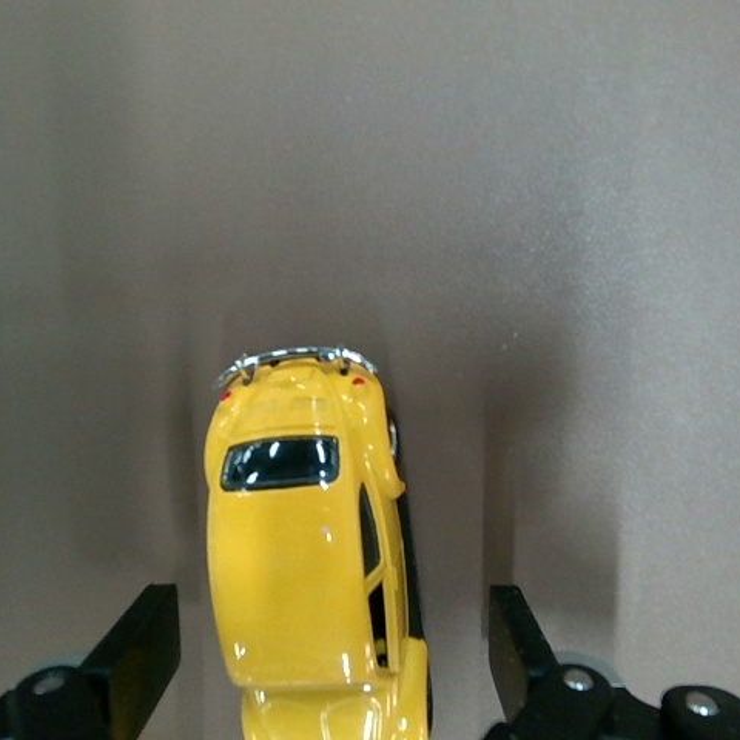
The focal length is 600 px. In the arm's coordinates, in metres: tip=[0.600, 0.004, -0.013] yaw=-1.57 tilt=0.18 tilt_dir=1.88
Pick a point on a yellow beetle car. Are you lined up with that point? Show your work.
Yellow beetle car: at (313, 585)
Spot straight below the gripper: (334, 602)
Error right in the image ≈ 0.006 m, after correcting for the viewing angle (in raw pixels, the point is left of the landing spot)
Error up in the image ≈ 0.026 m
Image right, in the arm's axes = (cos(yaw), sin(yaw)) = (cos(-1.57), sin(-1.57)) = (0.001, -1.000)
Image up, in the arm's axes = (-sin(yaw), cos(yaw)) = (1.000, 0.001)
Move = error right · image right + error up · image up = 0.006 · (0.001, -1.000) + 0.026 · (1.000, 0.001) = (0.026, -0.006) m
New position = tip + move = (0.600, 0.004) + (0.026, -0.006) = (0.626, -0.002) m
Distance to move = √(0.026² + (-0.006)²) = 0.027 m
Lined up (within 0.02 m)? 0.027 ≥ 0.02, so no
